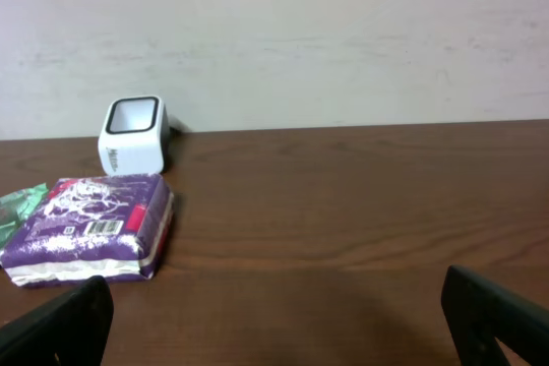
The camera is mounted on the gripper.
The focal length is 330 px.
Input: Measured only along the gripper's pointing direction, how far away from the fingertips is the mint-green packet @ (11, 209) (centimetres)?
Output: ~24.0 centimetres
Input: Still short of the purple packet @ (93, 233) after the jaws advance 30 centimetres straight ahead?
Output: No
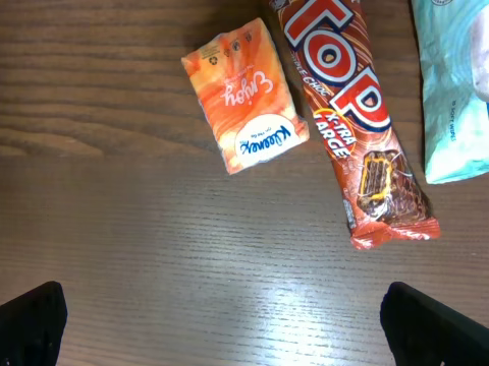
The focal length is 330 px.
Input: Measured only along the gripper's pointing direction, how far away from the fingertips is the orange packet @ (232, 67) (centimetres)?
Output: ~12.2 centimetres
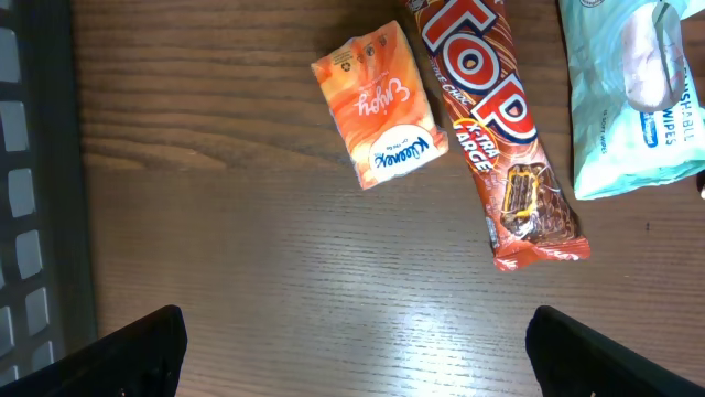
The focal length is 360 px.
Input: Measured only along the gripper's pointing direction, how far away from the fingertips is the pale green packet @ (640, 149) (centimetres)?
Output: ~8.8 centimetres
